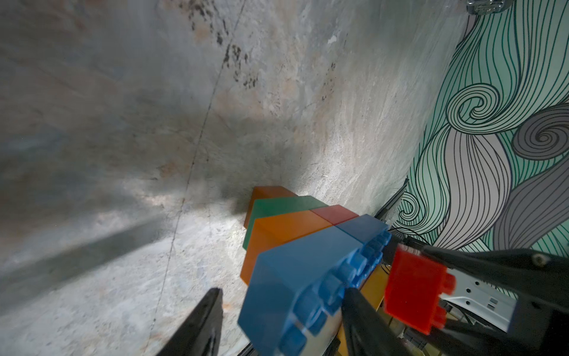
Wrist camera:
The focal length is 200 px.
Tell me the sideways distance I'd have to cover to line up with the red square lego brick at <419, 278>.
Right by 0.068 metres.

